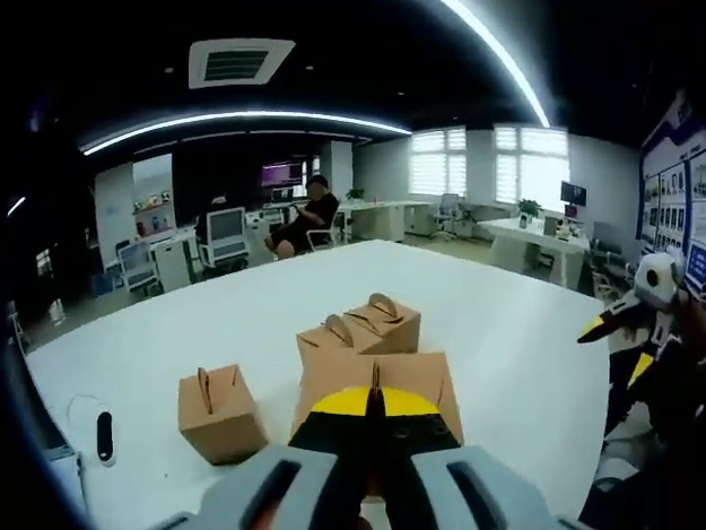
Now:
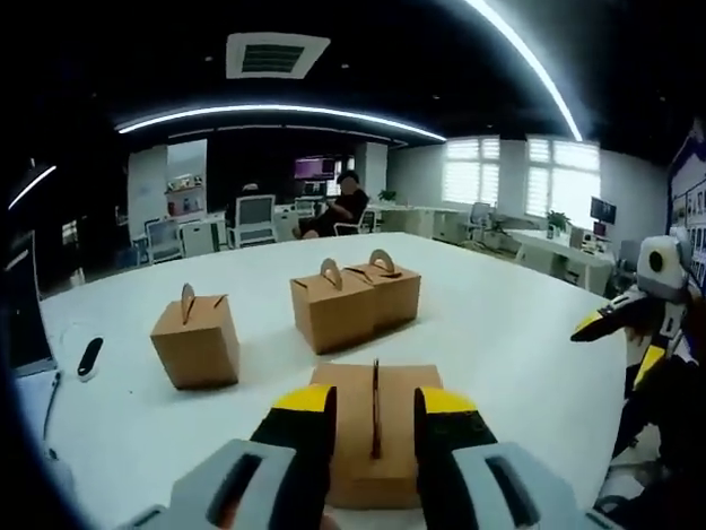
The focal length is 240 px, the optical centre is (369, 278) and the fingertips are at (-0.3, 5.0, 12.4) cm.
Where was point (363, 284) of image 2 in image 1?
[370, 335]
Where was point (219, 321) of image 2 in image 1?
[245, 404]
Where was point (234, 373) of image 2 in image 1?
[263, 438]
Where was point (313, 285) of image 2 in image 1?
[323, 343]
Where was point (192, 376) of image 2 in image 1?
[226, 452]
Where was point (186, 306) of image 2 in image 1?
[205, 390]
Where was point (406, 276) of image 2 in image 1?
[407, 317]
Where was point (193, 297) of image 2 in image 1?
[207, 375]
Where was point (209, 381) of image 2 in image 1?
[241, 451]
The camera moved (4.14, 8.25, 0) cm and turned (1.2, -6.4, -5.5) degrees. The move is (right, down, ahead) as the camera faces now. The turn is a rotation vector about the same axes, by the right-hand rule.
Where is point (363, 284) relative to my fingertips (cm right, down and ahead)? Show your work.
Match in image 1: (370, 335)
Lens distortion: small
With the camera's turn undone = (370, 335) rotated by (-1.2, 6.4, 5.5) degrees = (391, 342)
Shift in y = 342 - 284 = 58 px
Pixels from centre = 342 - 278 = 64 px
Depth = (focal length × move down - pixels from centre × move ahead) / shift = (240 × 8.25 - 64 × 0) / 58 = (1980 - 0) / 58 = 1980 / 58 = 34.1 cm
Right of the camera = (x - centre x) × depth / focal length = (363 - 369) × 34.1 / 240 = -0.9 cm
Down from the camera = (y - centre y) × depth / focal length = (284 - 278) × 34.1 / 240 = 0.9 cm
From the fingertips = (right, down, depth) - fingertips = (-0.9, 0.9, 34.1) - (-0.3, 5.0, 12.4) = (-0.6, -4.1, 21.7) cm
Between the fingers? no
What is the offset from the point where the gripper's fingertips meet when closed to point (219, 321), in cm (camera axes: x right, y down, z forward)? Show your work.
Match in image 1: (245, 404)
Lens distortion: too large to triangulate
Depth by eye ≈ 22.4 cm
Right of the camera ≈ -16.6 cm
Down from the camera ≈ 4.7 cm
From the fingertips = (right, down, depth) - fingertips = (-16.6, 4.7, 22.4) - (-0.3, 5.0, 12.4) = (-16.3, -0.3, 10.0) cm
Between the fingers? no
